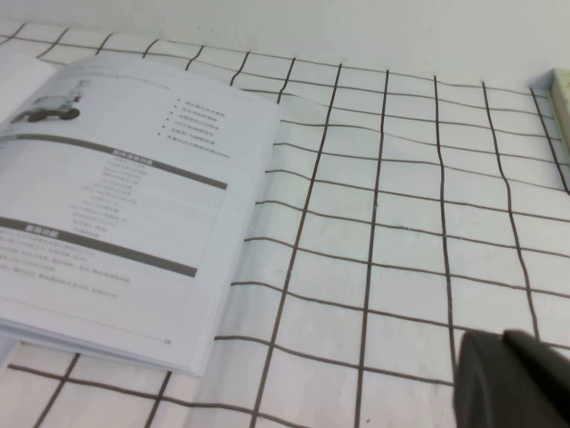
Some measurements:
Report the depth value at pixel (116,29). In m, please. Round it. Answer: 0.55 m
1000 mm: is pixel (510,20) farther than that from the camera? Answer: no
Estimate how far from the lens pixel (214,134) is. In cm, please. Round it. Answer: 42 cm
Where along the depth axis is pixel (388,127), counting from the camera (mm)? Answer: 452 mm
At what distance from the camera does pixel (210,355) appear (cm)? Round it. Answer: 28 cm
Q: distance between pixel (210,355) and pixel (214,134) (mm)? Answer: 199 mm
